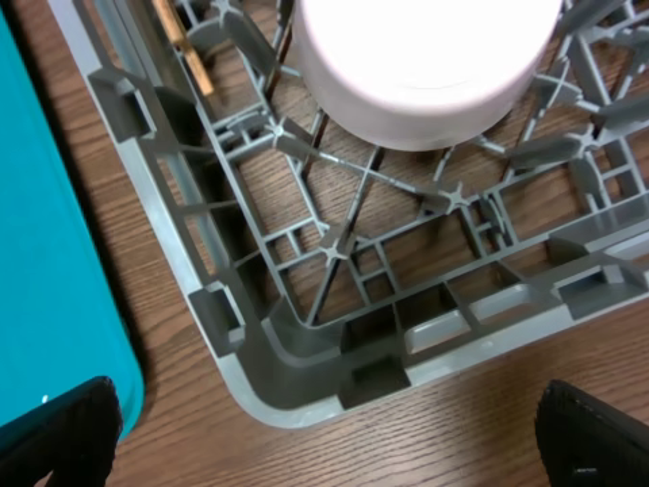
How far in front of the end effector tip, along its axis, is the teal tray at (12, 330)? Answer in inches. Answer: 6.8 in more.
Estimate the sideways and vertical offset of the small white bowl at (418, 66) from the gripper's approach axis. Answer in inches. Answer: It's 1.4 in right and 2.5 in up in the gripper's frame.
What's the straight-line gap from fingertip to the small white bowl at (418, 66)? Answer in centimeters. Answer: About 12.8 cm straight-line.
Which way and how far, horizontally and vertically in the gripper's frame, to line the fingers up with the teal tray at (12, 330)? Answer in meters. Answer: To line the gripper up with the teal tray at (12, 330) in its own frame, it should move 0.216 m left and 0.108 m down.
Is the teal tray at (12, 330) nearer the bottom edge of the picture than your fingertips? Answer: No.
